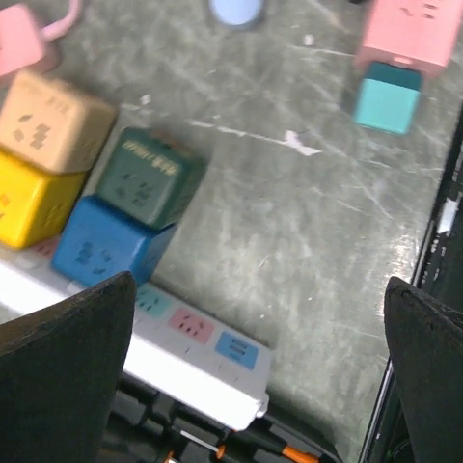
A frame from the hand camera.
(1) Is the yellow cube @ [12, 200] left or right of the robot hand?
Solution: left
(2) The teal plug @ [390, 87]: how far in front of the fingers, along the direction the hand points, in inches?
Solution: 8 in
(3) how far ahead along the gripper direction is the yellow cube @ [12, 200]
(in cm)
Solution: 12 cm
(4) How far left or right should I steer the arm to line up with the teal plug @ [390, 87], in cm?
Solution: right: 9 cm
